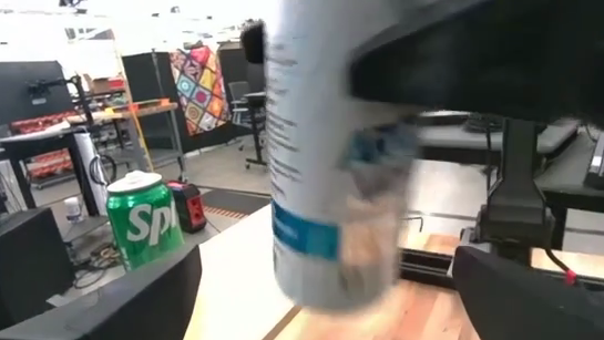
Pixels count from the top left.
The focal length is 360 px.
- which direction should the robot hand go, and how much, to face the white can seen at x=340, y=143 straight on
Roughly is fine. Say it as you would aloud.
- Right by zero centimetres and up by three centimetres
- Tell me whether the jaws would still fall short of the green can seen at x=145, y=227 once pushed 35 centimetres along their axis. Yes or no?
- No
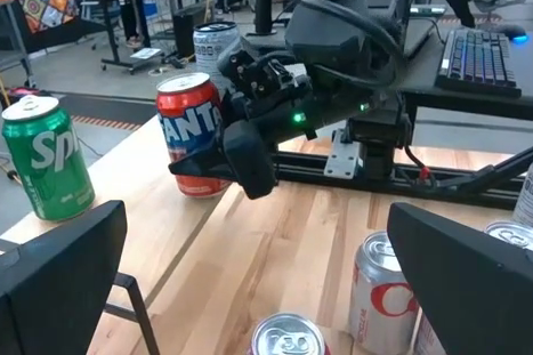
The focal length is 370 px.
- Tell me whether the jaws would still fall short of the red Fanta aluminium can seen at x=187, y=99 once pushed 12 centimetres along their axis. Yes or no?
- Yes
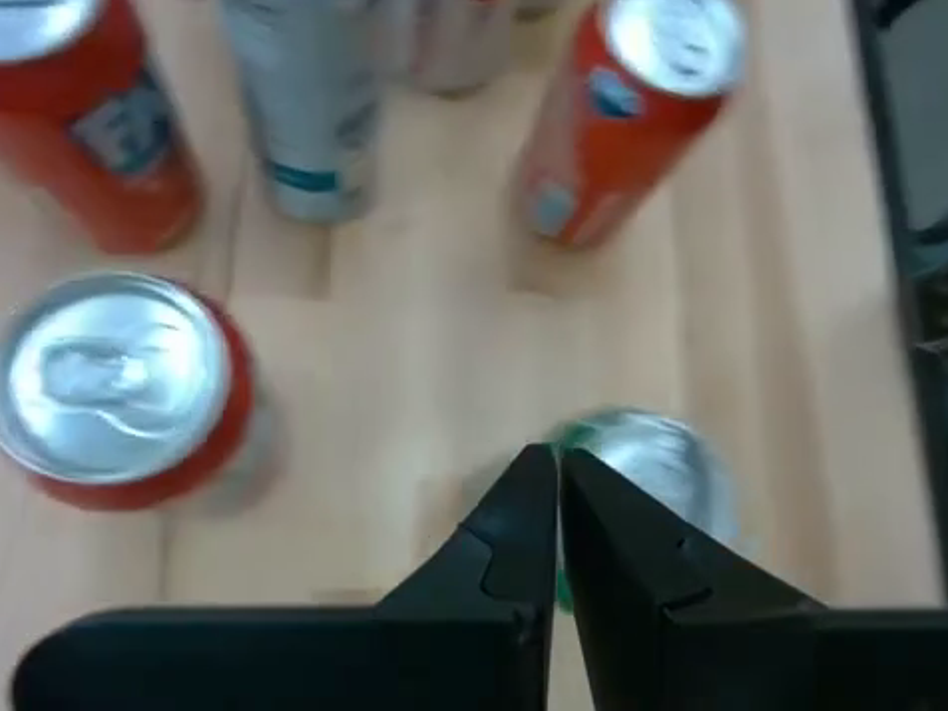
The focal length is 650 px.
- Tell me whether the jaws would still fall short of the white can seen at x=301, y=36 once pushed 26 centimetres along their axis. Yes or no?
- No
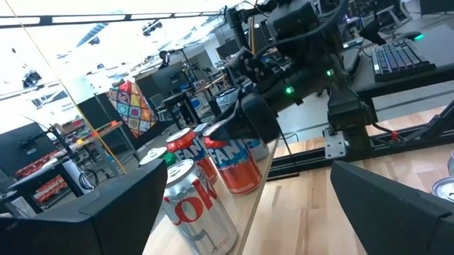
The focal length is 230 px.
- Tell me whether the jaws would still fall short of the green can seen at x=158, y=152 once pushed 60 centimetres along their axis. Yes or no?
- No
